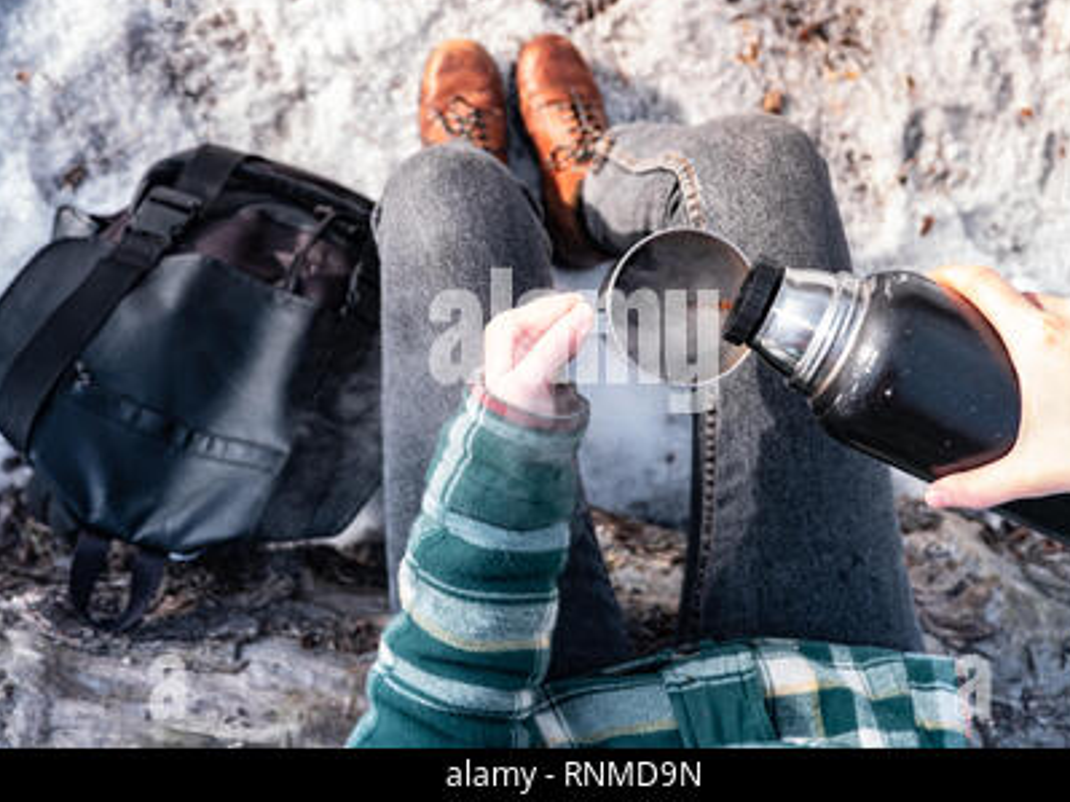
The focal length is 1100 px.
what length is the thermos lid at 752,304
Answer in mm. Number only.
48
Planning a pinch grasp: is the metal camping cup at 677,307 narrower than the 180 millimetres finger gap? Reply YES or NO.
YES
Along the viewing direction, how far away is the gray pant leg at 765,433 in mm? Number only.
809
